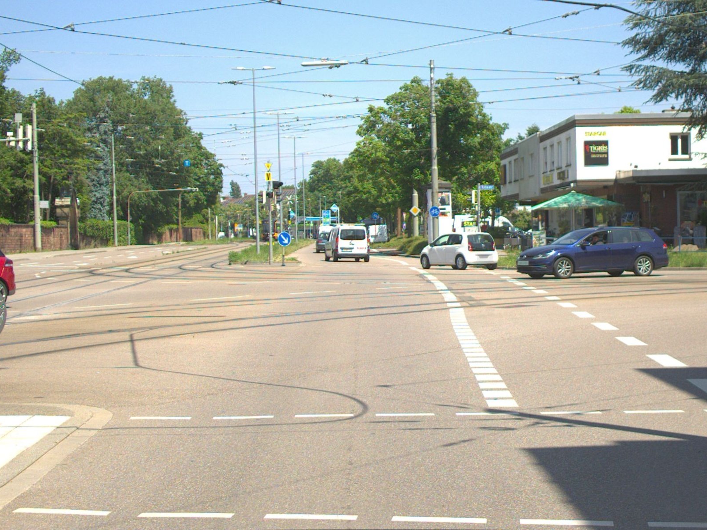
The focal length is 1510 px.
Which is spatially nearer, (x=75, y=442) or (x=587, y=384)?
(x=75, y=442)

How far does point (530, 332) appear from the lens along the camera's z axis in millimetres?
21755

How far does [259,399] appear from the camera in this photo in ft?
44.9

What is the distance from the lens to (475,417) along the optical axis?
12240 mm

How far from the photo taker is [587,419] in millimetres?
11886

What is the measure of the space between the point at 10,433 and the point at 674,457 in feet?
16.0

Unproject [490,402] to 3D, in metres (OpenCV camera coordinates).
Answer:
(1.19, 1.19, 13.18)

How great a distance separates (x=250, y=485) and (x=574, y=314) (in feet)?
55.6

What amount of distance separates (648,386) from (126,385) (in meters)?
5.06

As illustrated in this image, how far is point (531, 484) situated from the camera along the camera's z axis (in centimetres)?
920

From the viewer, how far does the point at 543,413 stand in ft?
40.8

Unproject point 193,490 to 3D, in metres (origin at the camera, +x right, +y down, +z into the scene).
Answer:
(-0.95, 1.33, 9.02)

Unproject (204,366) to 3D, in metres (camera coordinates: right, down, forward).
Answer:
(-1.65, 1.12, 16.83)

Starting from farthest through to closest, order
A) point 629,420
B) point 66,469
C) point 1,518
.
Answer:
1. point 629,420
2. point 66,469
3. point 1,518

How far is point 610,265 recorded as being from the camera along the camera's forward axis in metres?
43.0

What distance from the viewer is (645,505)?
853 cm

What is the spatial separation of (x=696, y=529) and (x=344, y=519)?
73.0 inches

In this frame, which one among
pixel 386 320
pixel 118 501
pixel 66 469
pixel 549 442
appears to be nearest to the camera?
pixel 118 501

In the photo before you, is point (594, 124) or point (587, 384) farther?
point (594, 124)

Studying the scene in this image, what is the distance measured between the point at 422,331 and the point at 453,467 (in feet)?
40.7

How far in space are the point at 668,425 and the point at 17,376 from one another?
286 inches

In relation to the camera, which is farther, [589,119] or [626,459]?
[589,119]

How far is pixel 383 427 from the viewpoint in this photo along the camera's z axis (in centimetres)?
1169
